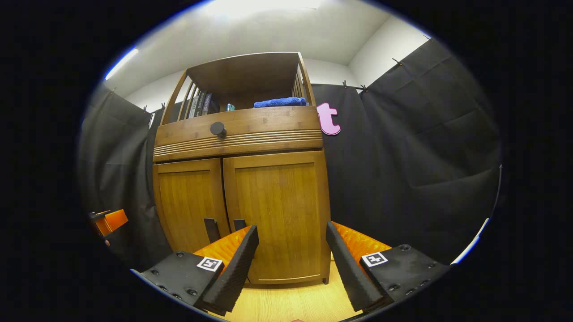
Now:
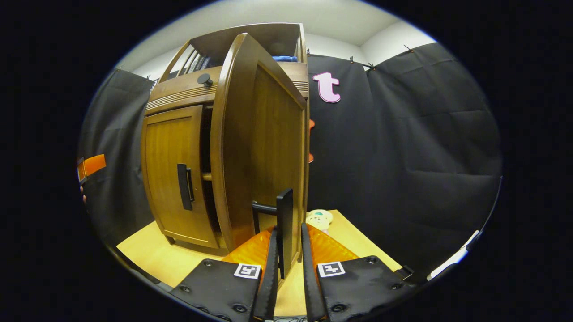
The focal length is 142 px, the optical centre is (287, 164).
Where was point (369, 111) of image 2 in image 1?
[368, 137]
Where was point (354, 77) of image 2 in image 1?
[350, 103]
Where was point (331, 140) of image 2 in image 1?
[336, 170]
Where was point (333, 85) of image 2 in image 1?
[332, 116]
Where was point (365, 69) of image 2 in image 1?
[358, 92]
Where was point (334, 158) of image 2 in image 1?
[340, 185]
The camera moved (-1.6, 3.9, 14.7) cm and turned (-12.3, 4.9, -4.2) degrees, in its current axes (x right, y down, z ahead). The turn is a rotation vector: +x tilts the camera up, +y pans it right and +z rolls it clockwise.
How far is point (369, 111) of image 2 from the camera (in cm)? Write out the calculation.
In image 1: (368, 137)
Lens distortion: too large to triangulate
Depth by eye ≈ 104.4 cm
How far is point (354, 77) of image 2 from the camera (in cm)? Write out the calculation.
In image 1: (350, 103)
Lens distortion: too large to triangulate
Depth by eye ≈ 101.7 cm
